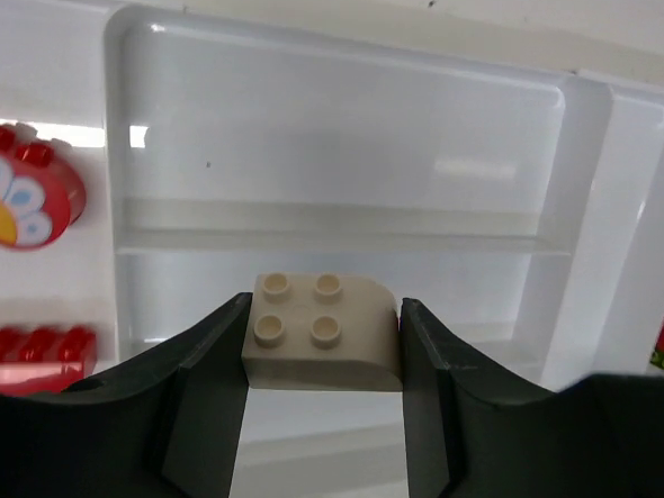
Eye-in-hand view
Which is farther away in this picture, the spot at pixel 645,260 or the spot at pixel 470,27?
The spot at pixel 645,260.
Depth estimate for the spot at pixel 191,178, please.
Approximately 0.228 m.
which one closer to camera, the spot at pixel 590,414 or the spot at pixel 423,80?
The spot at pixel 590,414.
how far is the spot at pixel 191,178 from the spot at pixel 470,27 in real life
Approximately 0.176 m.
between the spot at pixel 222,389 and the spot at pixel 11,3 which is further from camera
The spot at pixel 11,3.
